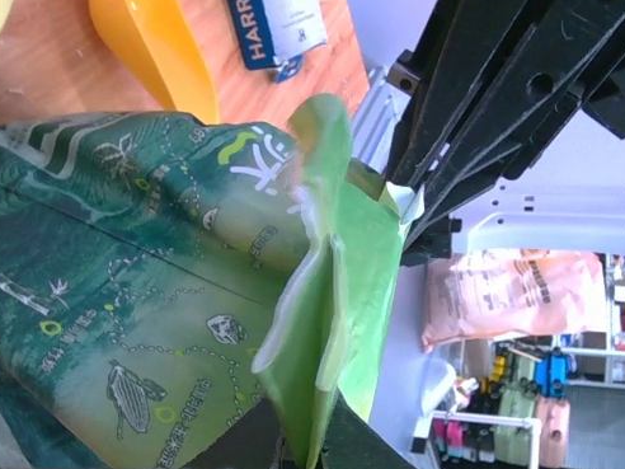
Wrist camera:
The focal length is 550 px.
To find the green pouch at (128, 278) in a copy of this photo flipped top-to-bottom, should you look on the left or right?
Left
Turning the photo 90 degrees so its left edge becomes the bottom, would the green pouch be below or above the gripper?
Below
